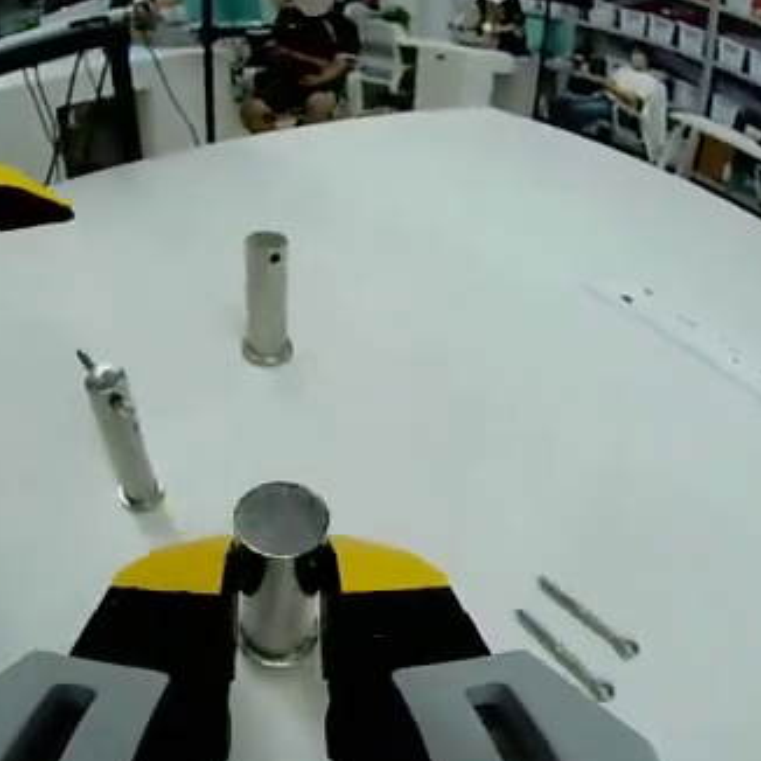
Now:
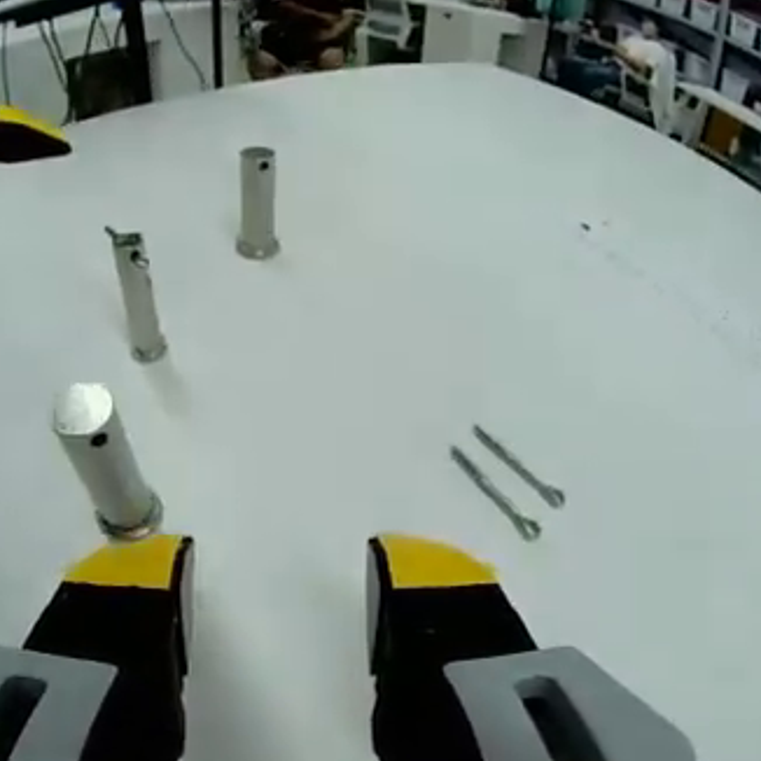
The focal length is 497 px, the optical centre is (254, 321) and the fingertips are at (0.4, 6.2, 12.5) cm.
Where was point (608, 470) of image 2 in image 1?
[667, 595]
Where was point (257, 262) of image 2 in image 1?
[269, 370]
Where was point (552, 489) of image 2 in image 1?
[624, 640]
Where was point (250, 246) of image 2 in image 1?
[260, 352]
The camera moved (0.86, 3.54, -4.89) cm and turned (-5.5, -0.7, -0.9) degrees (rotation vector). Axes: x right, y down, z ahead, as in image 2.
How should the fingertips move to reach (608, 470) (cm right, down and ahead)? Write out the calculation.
Match in image 1: (667, 595)
Lens distortion: too large to triangulate
Depth ≈ 17.2 cm
Right of the camera ≈ 15.7 cm
Down from the camera ≈ 6.6 cm
From the fingertips = (right, down, depth) - fingertips = (15.7, 6.6, 17.2) - (0.4, 6.2, 12.5) = (15.3, 0.4, 4.7) cm
Between the fingers? no
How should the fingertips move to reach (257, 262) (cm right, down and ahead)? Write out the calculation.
Match in image 1: (269, 370)
Lens distortion: small
Corrected for the turn = (269, 370) rotated by (5.5, 0.7, 0.9) degrees = (275, 322)
Shift in y = 322 - 262 = 60 px
Pixels from centre = 322 - 321 = 1 px
Depth = (focal length · move down - pixels from centre · move ahead) / shift = (497 · 3.54 - 1 · (-4.89)) / 60 = (1759.38 - (-4.89)) / 60 = 1764.27 / 60 = 29.4 cm
Right of the camera = (x - centre x) · depth / focal length = (257 - 254) · 29.4 / 497 = 0.2 cm
Down from the camera = (y - centre y) · depth / focal length = (262 - 321) · 29.4 / 497 = -3.5 cm
From the fingertips = (right, down, depth) - fingertips = (0.2, -3.5, 29.4) - (0.4, 6.2, 12.5) = (-0.2, -9.7, 16.9) cm
Between the fingers? no
